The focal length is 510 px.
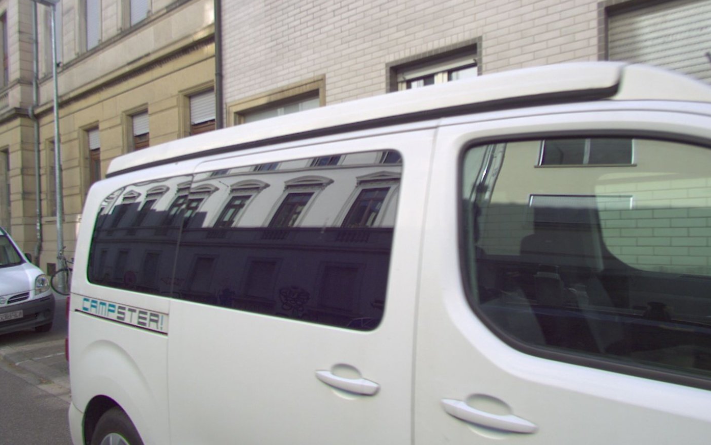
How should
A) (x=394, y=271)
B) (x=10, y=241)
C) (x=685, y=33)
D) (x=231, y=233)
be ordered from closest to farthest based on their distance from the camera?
(x=685, y=33)
(x=231, y=233)
(x=394, y=271)
(x=10, y=241)

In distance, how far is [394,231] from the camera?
1.53m

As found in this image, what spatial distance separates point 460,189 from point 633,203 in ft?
1.36

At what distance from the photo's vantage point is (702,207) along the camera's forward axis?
43.8 inches

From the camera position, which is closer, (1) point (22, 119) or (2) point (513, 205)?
(2) point (513, 205)

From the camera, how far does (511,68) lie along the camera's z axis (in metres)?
1.40

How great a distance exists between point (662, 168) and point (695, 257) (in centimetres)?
20

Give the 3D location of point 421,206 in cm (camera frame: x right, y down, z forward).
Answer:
(19, -4, 148)

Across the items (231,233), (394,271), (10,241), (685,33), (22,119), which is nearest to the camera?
(685,33)

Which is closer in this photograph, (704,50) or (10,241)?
(704,50)

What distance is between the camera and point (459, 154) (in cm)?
143

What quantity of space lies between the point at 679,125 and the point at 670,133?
2 cm

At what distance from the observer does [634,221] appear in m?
1.18

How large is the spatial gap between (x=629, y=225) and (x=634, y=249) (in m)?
0.06

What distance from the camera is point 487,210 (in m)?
1.36

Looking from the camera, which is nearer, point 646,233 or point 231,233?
point 646,233

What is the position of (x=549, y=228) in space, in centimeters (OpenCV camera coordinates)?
(48, 1, 129)

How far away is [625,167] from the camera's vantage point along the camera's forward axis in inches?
45.7

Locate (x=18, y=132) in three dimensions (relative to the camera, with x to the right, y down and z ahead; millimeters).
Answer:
(-9376, -2442, 13794)

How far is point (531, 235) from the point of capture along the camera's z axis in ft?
4.28

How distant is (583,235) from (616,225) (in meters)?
0.08

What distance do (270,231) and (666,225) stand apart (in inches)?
44.2

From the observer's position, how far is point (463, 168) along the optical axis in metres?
1.42
